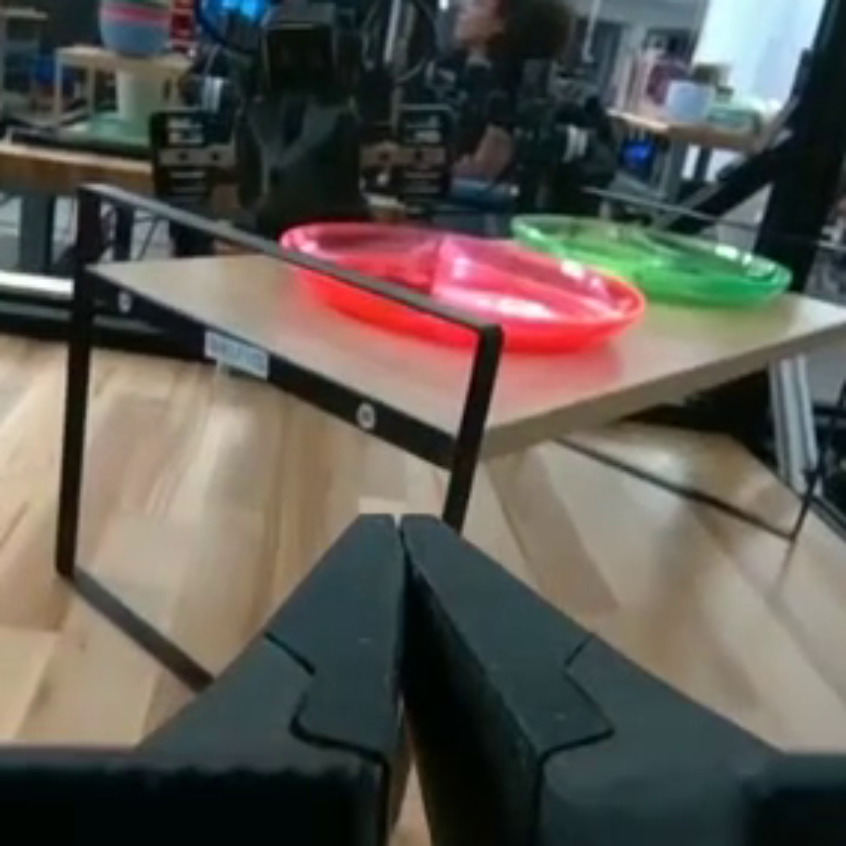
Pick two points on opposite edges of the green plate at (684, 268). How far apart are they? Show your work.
Actual size ~ 14.8 cm
Edge pixels: (515, 235), (779, 291)
Size in pixels = sqrt((779 - 515)**2 + (291 - 235)**2) = 270 px
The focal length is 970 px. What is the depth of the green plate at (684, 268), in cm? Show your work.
Distance from the camera = focal length * actual size / size in pixels = 970 * 14.8 / 270 = 53.2 cm
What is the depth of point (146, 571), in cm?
46.6
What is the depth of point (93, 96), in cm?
225.9
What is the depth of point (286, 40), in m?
0.57
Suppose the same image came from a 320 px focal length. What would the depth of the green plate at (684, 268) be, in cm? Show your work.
Distance from the camera = focal length * actual size / size in pixels = 320 * 14.8 / 270 = 17.5 cm
